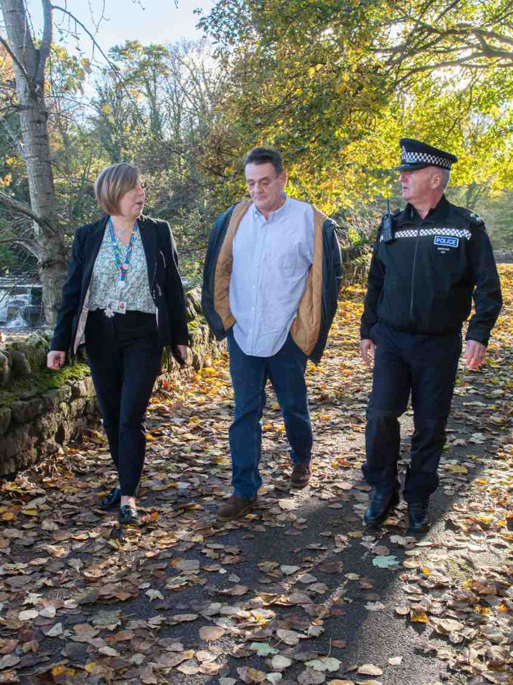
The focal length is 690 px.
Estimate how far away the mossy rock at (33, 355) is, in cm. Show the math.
Opposite edges: (35, 332), (35, 373)
True size ≈ 31.2 cm
Size in the image = 373 - 332 = 41 px
Depth = focal length * true size / size in the image = 690 * 31.2 / 41 = 525.1 cm
